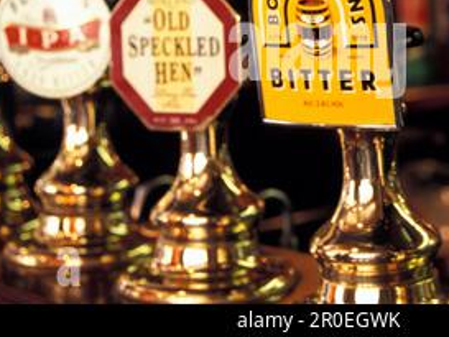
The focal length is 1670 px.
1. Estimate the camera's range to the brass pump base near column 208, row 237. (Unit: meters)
The depth is 0.935 m.
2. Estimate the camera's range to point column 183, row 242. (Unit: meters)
The depth is 0.937 m.
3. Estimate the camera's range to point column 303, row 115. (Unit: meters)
The depth is 0.830 m.
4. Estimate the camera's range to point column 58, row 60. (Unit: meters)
The depth is 1.006 m.
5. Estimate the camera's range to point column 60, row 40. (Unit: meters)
The depth is 1.002 m.
